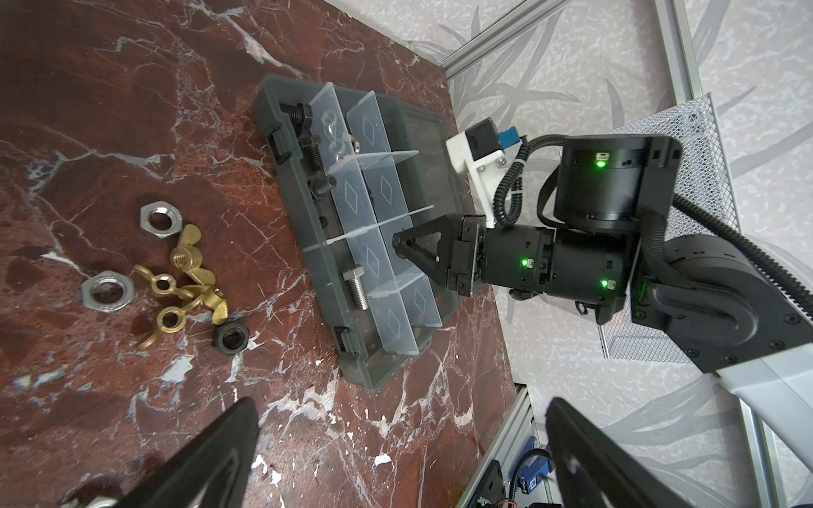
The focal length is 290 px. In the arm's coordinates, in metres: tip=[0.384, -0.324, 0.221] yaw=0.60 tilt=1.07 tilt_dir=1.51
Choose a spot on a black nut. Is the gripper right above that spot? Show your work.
Black nut: pixel (230, 341)
Going straight down, the gripper lands at: (203, 379)
Offset right in the picture ~ 0.014 m
Offset up in the picture ~ 0.027 m
Picture right, in the arm's axes = (cos(yaw), sin(yaw)) = (cos(0.60), sin(0.60)) = (0.825, 0.565)
Picture up, in the arm's axes = (-sin(yaw), cos(yaw)) = (-0.565, 0.825)
Move = offset right * picture right + offset up * picture up = 0.014 * (0.825, 0.565) + 0.027 * (-0.565, 0.825) = (-0.004, 0.030) m
New position = tip + move = (0.384, -0.324) + (-0.004, 0.030) = (0.380, -0.294) m
Distance to move = sqrt((-0.004)**2 + 0.030**2) = 0.030 m
Lined up (within 0.02 m)? 0.030 >= 0.02, so no
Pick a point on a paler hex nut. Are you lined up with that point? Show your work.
Paler hex nut: pixel (159, 207)
Going straight down, the gripper lands at: (203, 379)
Offset right in the picture ~ -0.052 m
Offset up in the picture ~ 0.115 m
Picture right, in the arm's axes = (cos(yaw), sin(yaw)) = (cos(0.60), sin(0.60)) = (0.825, 0.565)
Picture up, in the arm's axes = (-sin(yaw), cos(yaw)) = (-0.565, 0.825)
Move = offset right * picture right + offset up * picture up = -0.052 * (0.825, 0.565) + 0.115 * (-0.565, 0.825) = (-0.108, 0.065) m
New position = tip + move = (0.384, -0.324) + (-0.108, 0.065) = (0.276, -0.259) m
Distance to move = sqrt((-0.108)**2 + 0.065**2) = 0.126 m
Lined up (within 0.02 m)? 0.126 >= 0.02, so no
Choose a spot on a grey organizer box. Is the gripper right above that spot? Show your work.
Grey organizer box: pixel (382, 335)
Going straight down, the gripper lands at: (203, 379)
Offset right in the picture ~ 0.179 m
Offset up in the picture ~ 0.035 m
Picture right, in the arm's axes = (cos(yaw), sin(yaw)) = (cos(0.60), sin(0.60)) = (0.825, 0.565)
Picture up, in the arm's axes = (-sin(yaw), cos(yaw)) = (-0.565, 0.825)
Move = offset right * picture right + offset up * picture up = 0.179 * (0.825, 0.565) + 0.035 * (-0.565, 0.825) = (0.128, 0.130) m
New position = tip + move = (0.384, -0.324) + (0.128, 0.130) = (0.512, -0.194) m
Distance to move = sqrt(0.128**2 + 0.130**2) = 0.182 m
Lined up (within 0.02 m)? 0.182 >= 0.02, so no
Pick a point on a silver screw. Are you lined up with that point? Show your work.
Silver screw: pixel (351, 274)
Going straight down, the gripper lands at: (203, 379)
Offset right in the picture ~ 0.118 m
Offset up in the picture ~ 0.095 m
Picture right, in the arm's axes = (cos(yaw), sin(yaw)) = (cos(0.60), sin(0.60)) = (0.825, 0.565)
Picture up, in the arm's axes = (-sin(yaw), cos(yaw)) = (-0.565, 0.825)
Move = offset right * picture right + offset up * picture up = 0.118 * (0.825, 0.565) + 0.095 * (-0.565, 0.825) = (0.044, 0.145) m
New position = tip + move = (0.384, -0.324) + (0.044, 0.145) = (0.428, -0.179) m
Distance to move = sqrt(0.044**2 + 0.145**2) = 0.152 m
Lined up (within 0.02 m)? 0.152 >= 0.02, so no
